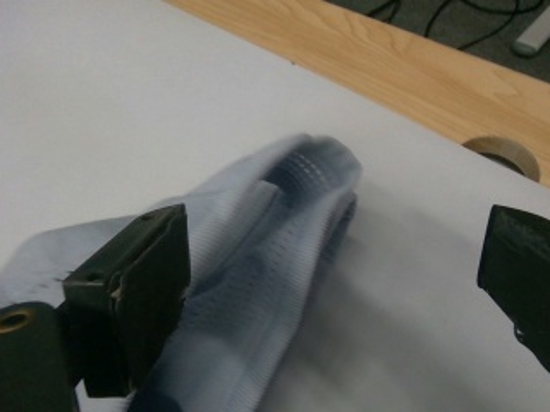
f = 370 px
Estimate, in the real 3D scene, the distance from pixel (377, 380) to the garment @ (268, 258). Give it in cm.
About 7.0 centimetres
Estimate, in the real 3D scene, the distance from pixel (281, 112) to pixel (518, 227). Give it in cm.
About 19.1 centimetres
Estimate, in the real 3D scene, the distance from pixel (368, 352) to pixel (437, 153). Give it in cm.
About 12.0 centimetres
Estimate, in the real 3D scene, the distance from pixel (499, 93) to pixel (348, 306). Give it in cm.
About 19.4 centimetres
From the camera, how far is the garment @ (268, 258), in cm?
About 17.1 centimetres
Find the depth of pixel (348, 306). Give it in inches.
About 6.9 inches
